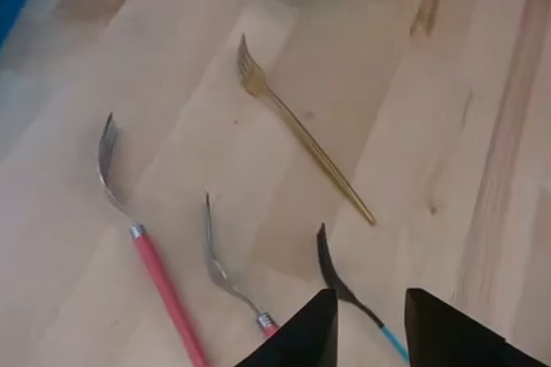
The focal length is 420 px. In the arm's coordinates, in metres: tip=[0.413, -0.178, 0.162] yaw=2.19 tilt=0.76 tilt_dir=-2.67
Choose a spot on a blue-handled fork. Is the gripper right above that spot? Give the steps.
Blue-handled fork: at (358, 306)
Going straight down, the gripper lands at: (312, 365)
Offset right in the image ≈ 0.030 m
Offset up in the image ≈ 0.037 m
Image right, in the arm's axes = (cos(yaw), sin(yaw)) = (cos(2.19), sin(2.19)) = (-0.580, 0.814)
Image up, in the arm's axes = (-sin(yaw), cos(yaw)) = (-0.814, -0.580)
Move = offset right * image right + offset up * image up = 0.030 * (-0.580, 0.814) + 0.037 * (-0.814, -0.580) = (-0.048, 0.003) m
Target = tip + move = (0.413, -0.178) + (-0.048, 0.003) = (0.365, -0.175) m
Distance to move = sqrt((-0.048)^2 + 0.003^2) = 0.048 m
Lined up (within 0.02 m)? 0.048 >= 0.02, so no
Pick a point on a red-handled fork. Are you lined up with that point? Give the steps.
Red-handled fork: at (154, 259)
Going straight down, the gripper lands at: (312, 365)
Offset right in the image ≈ -0.102 m
Offset up in the image ≈ 0.060 m
Image right, in the arm's axes = (cos(yaw), sin(yaw)) = (cos(2.19), sin(2.19)) = (-0.580, 0.814)
Image up, in the arm's axes = (-sin(yaw), cos(yaw)) = (-0.814, -0.580)
Move = offset right * image right + offset up * image up = -0.102 * (-0.580, 0.814) + 0.060 * (-0.814, -0.580) = (0.010, -0.118) m
Target = tip + move = (0.413, -0.178) + (0.010, -0.118) = (0.423, -0.296) m
Distance to move = sqrt(0.010^2 + (-0.118)^2) = 0.118 m
Lined up (within 0.02 m)? 0.118 >= 0.02, so no
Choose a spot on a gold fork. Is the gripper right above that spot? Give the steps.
Gold fork: at (301, 126)
Going straight down, the gripper lands at: (312, 365)
Offset right in the image ≈ -0.012 m
Offset up in the image ≈ 0.176 m
Image right, in the arm's axes = (cos(yaw), sin(yaw)) = (cos(2.19), sin(2.19)) = (-0.580, 0.814)
Image up, in the arm's axes = (-sin(yaw), cos(yaw)) = (-0.814, -0.580)
Move = offset right * image right + offset up * image up = -0.012 * (-0.580, 0.814) + 0.176 * (-0.814, -0.580) = (-0.136, -0.112) m
Target = tip + move = (0.413, -0.178) + (-0.136, -0.112) = (0.277, -0.290) m
Distance to move = sqrt((-0.136)^2 + (-0.112)^2) = 0.176 m
Lined up (within 0.02 m)? 0.176 >= 0.02, so no
